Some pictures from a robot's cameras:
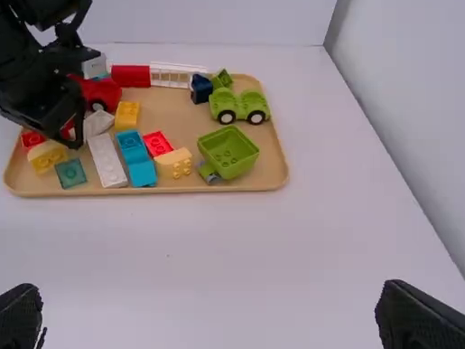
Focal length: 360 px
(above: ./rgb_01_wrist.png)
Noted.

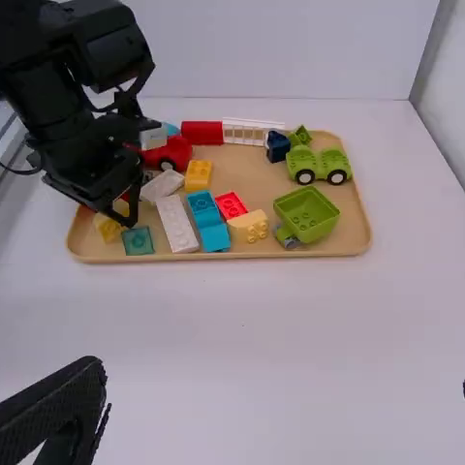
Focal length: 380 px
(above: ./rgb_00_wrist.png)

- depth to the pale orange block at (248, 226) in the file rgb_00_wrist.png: 45.8 cm
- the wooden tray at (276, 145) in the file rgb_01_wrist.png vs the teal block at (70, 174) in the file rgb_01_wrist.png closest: The teal block
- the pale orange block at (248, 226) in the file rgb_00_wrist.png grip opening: 4.7 cm
